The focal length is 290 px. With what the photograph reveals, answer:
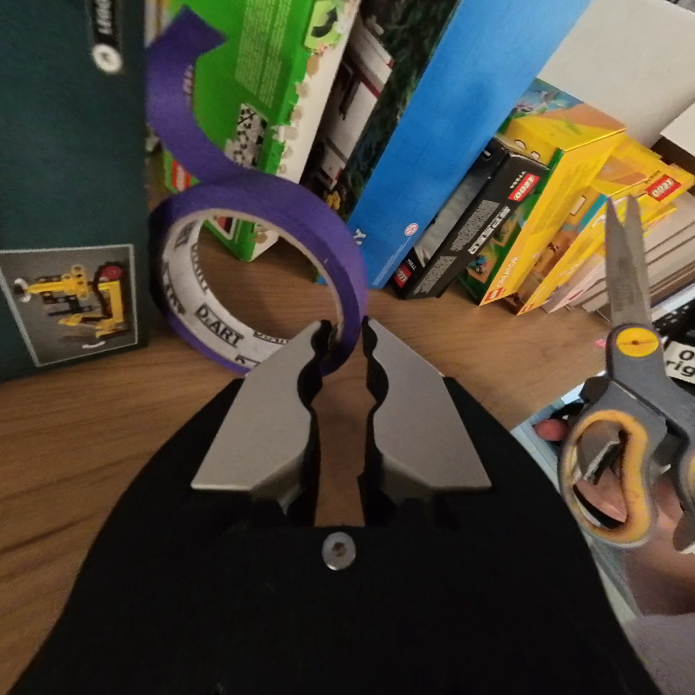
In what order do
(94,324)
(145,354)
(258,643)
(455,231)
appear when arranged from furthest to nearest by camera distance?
(455,231) → (145,354) → (94,324) → (258,643)

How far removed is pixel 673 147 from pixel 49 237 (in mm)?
530

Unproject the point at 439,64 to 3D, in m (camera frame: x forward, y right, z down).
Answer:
(0.146, 0.046, -0.141)

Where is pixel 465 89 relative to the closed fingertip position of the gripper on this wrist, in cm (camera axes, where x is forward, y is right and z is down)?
(0.6, 6.5, -12.7)

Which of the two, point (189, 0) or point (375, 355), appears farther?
point (189, 0)

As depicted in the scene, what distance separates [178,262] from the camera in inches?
5.13

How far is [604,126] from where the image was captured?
22.0 centimetres

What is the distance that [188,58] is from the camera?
0.374 feet

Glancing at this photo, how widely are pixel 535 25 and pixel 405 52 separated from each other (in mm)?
65

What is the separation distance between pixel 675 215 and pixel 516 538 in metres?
0.509

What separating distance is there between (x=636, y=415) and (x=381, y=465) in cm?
16.7

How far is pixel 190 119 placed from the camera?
11.5 cm

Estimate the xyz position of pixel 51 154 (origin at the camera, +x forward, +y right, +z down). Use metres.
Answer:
(0.071, -0.072, -0.047)

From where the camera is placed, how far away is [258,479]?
6.5 centimetres

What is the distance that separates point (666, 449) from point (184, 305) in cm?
25.7

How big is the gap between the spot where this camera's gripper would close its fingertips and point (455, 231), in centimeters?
14.3

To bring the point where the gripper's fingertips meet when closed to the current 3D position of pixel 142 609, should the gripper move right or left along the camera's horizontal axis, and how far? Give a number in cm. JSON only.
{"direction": "left", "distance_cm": 3.0}

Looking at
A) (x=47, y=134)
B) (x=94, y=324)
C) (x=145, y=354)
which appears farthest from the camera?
(x=145, y=354)

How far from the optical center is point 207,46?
11.9 centimetres

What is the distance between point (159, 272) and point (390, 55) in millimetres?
169

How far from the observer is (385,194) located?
0.196 meters

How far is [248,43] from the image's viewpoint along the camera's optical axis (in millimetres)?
146

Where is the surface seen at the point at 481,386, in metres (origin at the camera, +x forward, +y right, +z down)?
(0.264, 0.121, 0.035)

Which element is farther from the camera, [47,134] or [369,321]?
[369,321]

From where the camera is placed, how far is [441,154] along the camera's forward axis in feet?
0.613

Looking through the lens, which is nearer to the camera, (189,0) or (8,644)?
(8,644)

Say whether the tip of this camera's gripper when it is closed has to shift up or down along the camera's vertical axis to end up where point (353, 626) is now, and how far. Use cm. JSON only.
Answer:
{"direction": "down", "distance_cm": 5.5}
